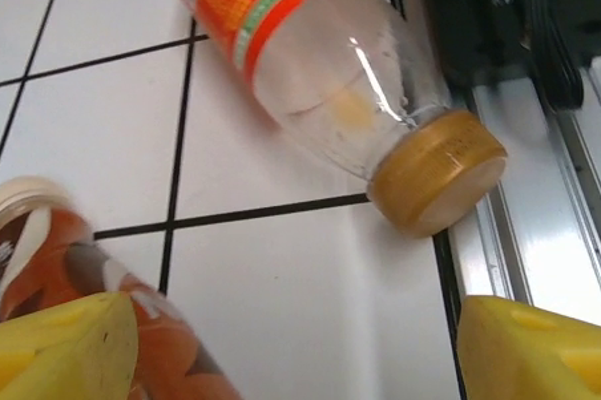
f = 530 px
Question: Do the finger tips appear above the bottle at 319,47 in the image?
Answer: Nope.

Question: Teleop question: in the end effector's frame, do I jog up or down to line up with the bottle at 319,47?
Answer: Up.

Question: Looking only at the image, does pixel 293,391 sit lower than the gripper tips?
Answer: Yep.

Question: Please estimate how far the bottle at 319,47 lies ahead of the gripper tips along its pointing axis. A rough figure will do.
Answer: 9cm.

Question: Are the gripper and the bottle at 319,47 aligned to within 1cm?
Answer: Nope.

